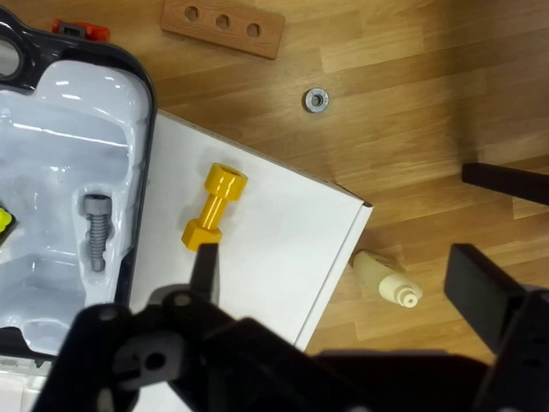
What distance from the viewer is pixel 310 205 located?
340 millimetres

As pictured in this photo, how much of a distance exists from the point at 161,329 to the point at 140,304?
25.3 cm

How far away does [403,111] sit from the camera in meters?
0.444

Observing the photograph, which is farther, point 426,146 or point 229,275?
point 426,146

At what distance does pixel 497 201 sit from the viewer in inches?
18.75

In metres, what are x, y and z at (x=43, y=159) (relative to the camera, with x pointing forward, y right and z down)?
(0.282, -0.159, -0.032)

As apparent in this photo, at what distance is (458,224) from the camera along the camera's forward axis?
1.562ft

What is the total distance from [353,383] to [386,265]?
1.188 ft

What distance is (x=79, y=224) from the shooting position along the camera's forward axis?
27.4 centimetres

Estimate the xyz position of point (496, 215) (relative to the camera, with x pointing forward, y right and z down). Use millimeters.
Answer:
(479, 247, 11)

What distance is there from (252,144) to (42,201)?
0.206m

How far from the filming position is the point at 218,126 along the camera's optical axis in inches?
16.67

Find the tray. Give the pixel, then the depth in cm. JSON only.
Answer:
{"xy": [44, 166], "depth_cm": 28.6}

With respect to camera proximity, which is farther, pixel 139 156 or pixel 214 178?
pixel 214 178

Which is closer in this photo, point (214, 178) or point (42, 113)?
point (42, 113)

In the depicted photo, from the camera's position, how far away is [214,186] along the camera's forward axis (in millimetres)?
305

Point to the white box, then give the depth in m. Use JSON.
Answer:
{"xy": [279, 262], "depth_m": 0.351}

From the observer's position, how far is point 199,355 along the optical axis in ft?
0.320

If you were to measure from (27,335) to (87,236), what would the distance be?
0.087 m
